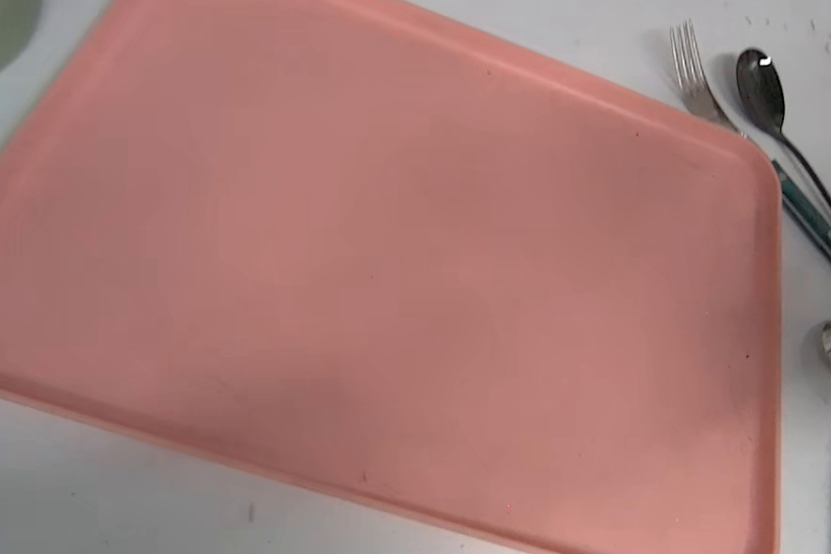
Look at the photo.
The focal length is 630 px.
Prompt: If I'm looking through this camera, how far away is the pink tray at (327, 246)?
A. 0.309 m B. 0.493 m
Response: A. 0.309 m

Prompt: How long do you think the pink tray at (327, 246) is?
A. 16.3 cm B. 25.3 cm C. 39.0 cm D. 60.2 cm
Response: C. 39.0 cm

